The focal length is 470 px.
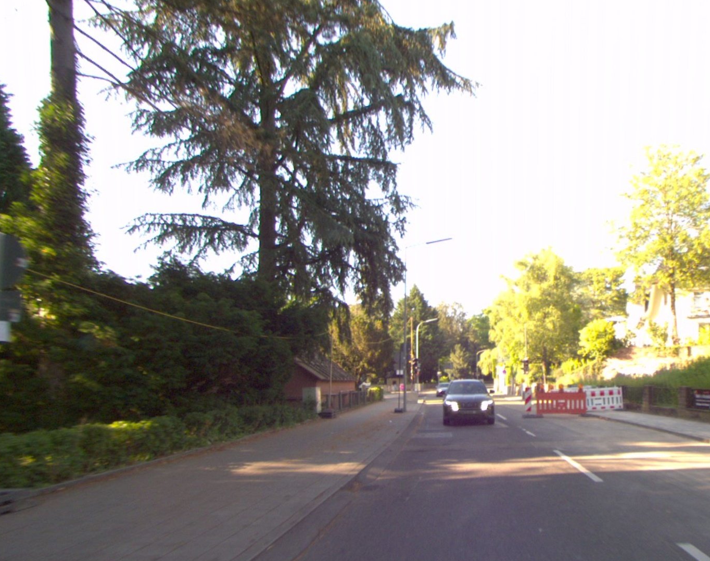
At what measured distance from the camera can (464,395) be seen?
650 inches

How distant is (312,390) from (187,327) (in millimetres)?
7803

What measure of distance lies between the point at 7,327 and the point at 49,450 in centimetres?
230

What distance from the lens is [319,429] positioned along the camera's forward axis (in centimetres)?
1523

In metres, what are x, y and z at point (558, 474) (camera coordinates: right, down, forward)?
(3.35, 3.14, 6.94)

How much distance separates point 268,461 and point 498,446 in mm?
5284

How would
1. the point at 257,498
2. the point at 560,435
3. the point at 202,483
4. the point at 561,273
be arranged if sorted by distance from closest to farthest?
the point at 257,498
the point at 202,483
the point at 560,435
the point at 561,273

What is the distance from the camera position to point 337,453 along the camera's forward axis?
408 inches

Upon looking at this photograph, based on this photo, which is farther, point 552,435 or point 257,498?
point 552,435

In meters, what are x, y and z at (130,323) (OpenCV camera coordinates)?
(-4.06, 0.93, 10.27)

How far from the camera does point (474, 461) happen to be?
8.89 m

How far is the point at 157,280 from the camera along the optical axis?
13390mm

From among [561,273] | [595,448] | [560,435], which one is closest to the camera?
[595,448]

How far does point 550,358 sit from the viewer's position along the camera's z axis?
48.9 m

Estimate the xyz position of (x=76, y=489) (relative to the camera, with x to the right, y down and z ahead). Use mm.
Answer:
(-3770, 2944, 7211)

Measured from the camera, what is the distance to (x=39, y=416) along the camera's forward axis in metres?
10.1

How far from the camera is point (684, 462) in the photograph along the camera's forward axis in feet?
23.8

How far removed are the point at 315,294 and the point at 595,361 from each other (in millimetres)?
29440

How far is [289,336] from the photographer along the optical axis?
15.6m

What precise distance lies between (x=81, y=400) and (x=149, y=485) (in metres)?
3.00

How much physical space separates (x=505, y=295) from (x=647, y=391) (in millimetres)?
30690

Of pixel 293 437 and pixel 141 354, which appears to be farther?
pixel 293 437

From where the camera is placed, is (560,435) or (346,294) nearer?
(560,435)
